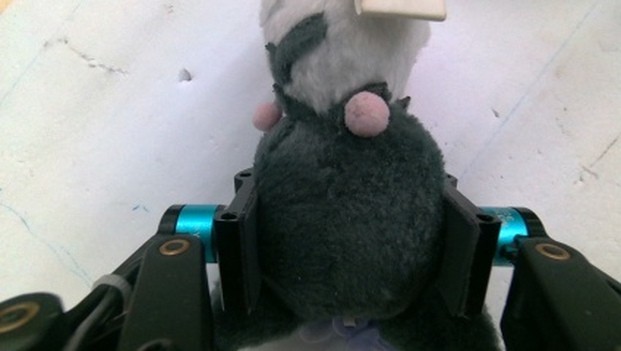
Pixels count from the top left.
the surface at (585,100) camera distance: 122 mm.
sensor-to-fur at (352,242) distance: 73 mm.
viewer distance to the surface at (22,164): 139 mm.
lens-to-surface at (542,165) distance: 121 mm.
the surface at (344,288) range from camera: 75 mm.
est. distance the fur at (352,242) to the surface at (196,168): 83 mm.
nearer of the surface at (112,164) and the surface at (19,319): The surface at (19,319).
